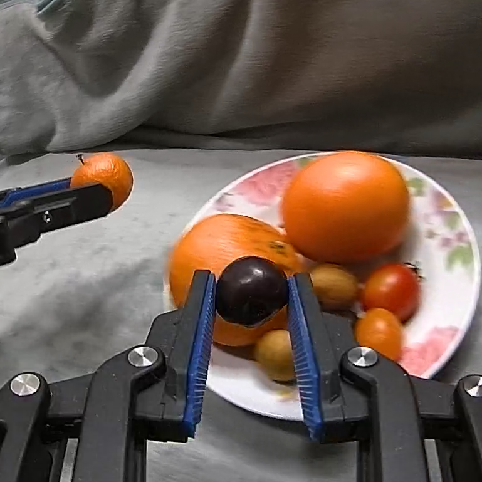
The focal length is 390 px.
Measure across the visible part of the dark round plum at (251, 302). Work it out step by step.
True size: about 2.3 cm
Edges: (251, 256), (251, 327)
Apparent size = 327 - 256 = 71 px
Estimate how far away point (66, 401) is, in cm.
6.7
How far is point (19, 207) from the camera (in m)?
0.15
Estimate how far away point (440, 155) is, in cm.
28.1
